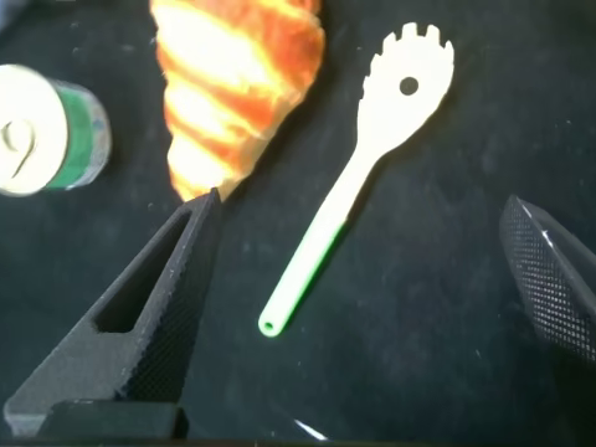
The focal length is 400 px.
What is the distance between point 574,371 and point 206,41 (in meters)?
0.178

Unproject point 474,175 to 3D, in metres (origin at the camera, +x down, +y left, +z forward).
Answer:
(-0.023, -0.086, 0.190)

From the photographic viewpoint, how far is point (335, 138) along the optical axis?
0.207 metres

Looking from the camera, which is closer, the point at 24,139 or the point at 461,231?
the point at 461,231

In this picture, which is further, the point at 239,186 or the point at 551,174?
the point at 239,186

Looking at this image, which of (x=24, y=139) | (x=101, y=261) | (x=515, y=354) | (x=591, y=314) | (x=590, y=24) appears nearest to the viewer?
(x=591, y=314)

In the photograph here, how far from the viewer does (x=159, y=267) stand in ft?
0.349

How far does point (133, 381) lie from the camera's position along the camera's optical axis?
7.7cm

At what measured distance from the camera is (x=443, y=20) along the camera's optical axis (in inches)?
7.29

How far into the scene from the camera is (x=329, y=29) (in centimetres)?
20.2

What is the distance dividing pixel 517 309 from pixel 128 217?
22.3cm

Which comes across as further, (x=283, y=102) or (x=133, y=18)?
(x=133, y=18)

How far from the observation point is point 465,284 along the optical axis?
19.7 cm

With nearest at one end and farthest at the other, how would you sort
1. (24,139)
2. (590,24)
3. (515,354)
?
(590,24), (515,354), (24,139)

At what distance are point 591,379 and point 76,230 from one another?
0.273m

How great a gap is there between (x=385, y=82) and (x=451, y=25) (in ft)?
0.131

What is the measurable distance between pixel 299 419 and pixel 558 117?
0.209 metres

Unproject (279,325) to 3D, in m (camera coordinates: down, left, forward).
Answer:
(0.057, 0.010, 0.225)

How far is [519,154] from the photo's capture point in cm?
18.3

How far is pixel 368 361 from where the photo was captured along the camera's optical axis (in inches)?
8.52

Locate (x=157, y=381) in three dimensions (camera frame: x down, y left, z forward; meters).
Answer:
(0.033, 0.030, 0.087)

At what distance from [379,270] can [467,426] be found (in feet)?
0.312

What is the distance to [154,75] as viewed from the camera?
233 mm
